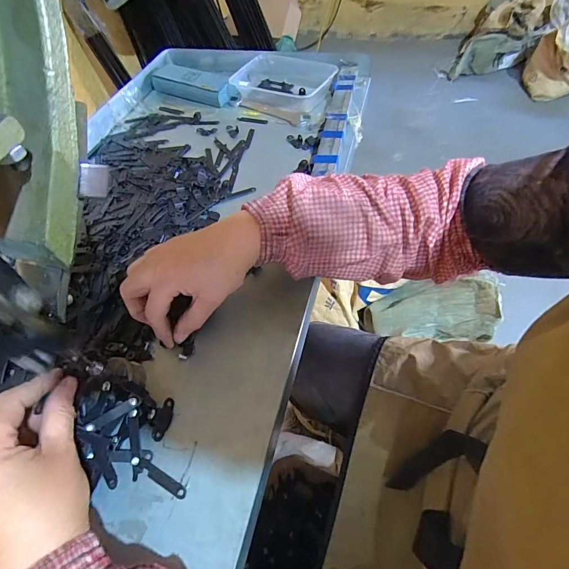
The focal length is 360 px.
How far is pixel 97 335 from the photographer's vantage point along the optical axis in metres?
0.362

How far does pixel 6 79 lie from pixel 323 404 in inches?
20.13

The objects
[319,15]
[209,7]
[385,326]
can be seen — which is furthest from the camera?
[319,15]

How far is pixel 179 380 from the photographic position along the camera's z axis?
0.342m

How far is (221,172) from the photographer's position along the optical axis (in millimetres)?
496

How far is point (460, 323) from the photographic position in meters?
0.883

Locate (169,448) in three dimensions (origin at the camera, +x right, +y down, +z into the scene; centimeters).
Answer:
(-9.5, 13.4, 31.0)

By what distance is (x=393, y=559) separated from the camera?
0.448 m

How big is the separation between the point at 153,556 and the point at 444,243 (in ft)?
1.146

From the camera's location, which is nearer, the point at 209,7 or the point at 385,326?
the point at 385,326

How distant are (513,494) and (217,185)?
0.429 metres

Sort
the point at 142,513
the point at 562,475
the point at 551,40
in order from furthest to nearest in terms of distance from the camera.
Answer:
the point at 551,40
the point at 142,513
the point at 562,475

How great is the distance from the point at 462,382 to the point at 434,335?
474mm

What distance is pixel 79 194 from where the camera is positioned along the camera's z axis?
207 millimetres

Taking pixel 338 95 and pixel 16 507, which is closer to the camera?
pixel 16 507

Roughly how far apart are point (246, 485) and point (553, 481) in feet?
0.660

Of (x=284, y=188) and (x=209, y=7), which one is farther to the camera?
(x=209, y=7)

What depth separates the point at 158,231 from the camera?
1.393ft

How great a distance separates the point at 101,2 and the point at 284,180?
1358mm

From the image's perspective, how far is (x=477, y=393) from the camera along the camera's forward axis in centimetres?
45.2

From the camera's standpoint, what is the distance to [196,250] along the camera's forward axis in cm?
31.8

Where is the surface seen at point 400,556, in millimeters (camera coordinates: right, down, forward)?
(135, 315, 448)

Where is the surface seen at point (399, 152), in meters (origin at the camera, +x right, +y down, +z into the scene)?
(0.579, -0.667, 1.795)
